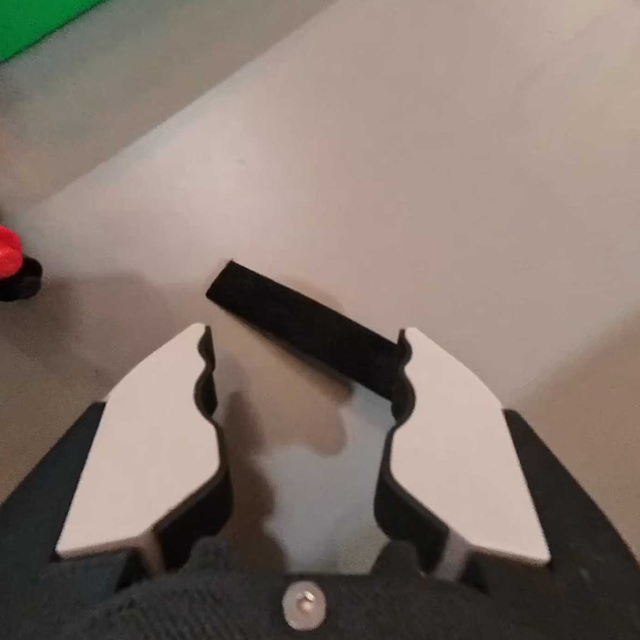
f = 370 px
**Work out how far the point at (258,35) is from the black strip located at (295,322).
[A] 173 mm [B] 112 mm [C] 409 mm [D] 266 mm**
A

**Please report the distance between the lens and the counter located at (439,145).
[A] 141 mm [B] 68 mm [C] 204 mm [D] 98 mm**
C

**Who is nearer to the camera, the black strip located at (295,322) or the point at (395,147)?
[A] the black strip located at (295,322) [B] the point at (395,147)**
A

